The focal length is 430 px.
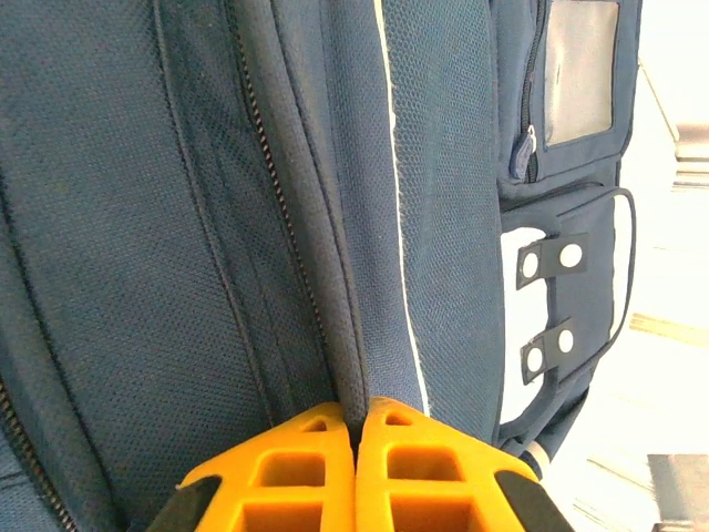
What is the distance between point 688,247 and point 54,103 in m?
0.786

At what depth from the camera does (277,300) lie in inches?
3.59

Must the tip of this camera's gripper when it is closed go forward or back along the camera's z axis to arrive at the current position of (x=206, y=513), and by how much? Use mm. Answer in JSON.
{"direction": "back", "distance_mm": 39}

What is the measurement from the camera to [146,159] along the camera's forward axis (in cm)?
7.8

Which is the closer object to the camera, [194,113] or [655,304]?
[194,113]

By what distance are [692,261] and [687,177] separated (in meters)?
0.130

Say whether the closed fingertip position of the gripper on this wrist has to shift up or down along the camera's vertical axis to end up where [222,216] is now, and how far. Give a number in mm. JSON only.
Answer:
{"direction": "up", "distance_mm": 43}

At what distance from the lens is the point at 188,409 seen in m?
0.088

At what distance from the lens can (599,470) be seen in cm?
64.3

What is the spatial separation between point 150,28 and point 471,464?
0.293 feet

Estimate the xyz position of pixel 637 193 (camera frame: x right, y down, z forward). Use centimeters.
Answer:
(35.7, -8.7, 53.1)

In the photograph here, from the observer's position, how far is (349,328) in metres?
0.081

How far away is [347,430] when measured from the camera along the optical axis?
0.252 ft

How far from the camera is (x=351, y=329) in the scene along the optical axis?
82mm

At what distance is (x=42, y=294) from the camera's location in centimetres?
7.2

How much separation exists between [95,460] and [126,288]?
0.033 m

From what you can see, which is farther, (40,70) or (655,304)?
(655,304)

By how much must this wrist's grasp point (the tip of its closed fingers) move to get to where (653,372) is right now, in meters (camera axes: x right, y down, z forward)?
(0.444, 0.127, 0.533)

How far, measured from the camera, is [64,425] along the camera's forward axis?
7.6 centimetres

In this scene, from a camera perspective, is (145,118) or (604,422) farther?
(604,422)

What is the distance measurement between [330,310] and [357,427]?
0.022 meters

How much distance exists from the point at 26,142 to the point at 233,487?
62 millimetres

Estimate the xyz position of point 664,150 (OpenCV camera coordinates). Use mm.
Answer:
(422, -152, 573)

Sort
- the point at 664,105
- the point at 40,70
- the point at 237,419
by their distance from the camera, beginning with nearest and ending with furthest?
1. the point at 40,70
2. the point at 237,419
3. the point at 664,105

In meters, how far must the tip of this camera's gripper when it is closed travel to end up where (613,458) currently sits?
0.715

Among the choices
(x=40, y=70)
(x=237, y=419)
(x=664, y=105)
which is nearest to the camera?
(x=40, y=70)

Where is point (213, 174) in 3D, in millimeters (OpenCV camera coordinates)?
(-26, -17, 83)
